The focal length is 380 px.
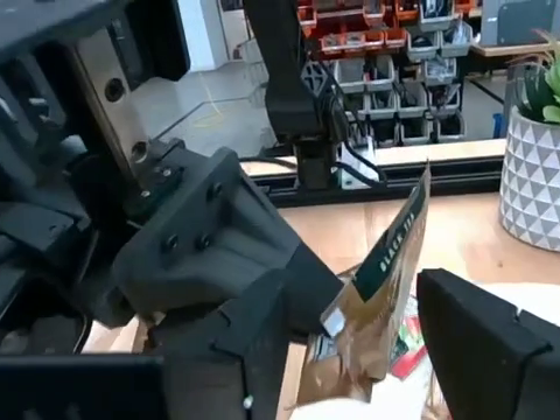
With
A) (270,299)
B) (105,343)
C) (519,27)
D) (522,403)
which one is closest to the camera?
(522,403)

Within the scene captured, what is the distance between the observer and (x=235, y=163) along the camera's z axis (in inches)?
5.73

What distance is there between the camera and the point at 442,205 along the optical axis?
1.489 feet

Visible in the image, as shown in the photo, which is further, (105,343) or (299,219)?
(299,219)

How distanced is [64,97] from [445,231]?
0.392m

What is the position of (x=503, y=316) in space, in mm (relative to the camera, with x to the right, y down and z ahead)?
(42, 20, 67)

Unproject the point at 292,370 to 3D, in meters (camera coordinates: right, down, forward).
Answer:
(0.010, 0.124, 0.290)

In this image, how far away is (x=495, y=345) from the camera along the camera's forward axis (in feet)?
0.204

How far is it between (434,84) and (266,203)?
1.958m

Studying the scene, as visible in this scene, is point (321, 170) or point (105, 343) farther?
point (321, 170)

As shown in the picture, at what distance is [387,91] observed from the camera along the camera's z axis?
76.24 inches

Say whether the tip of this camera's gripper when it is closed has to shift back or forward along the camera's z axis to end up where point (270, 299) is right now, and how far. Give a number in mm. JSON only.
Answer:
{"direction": "back", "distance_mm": 28}

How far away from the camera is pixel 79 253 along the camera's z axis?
0.131 metres

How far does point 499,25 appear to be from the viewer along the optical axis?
65.45 inches

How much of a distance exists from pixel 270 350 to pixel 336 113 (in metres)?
0.413

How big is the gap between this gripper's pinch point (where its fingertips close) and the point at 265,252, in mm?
41

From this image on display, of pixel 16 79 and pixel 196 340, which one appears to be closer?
pixel 196 340

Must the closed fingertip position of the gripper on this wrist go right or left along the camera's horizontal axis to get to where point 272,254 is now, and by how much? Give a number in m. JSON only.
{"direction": "left", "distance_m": 0.024}

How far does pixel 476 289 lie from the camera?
3.16 inches

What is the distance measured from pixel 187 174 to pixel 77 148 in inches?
1.31

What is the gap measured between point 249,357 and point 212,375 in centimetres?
1.5

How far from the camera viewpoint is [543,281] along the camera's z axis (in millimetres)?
314

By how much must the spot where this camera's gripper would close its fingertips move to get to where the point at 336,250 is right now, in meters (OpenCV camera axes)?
(0.042, 0.026, 0.307)

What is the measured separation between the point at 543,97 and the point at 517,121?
0.029 meters

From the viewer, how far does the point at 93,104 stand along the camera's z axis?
0.339ft

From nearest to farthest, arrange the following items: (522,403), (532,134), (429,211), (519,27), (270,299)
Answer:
(522,403)
(270,299)
(532,134)
(429,211)
(519,27)

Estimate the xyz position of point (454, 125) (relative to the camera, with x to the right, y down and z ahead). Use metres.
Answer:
(0.944, -0.458, 1.945)
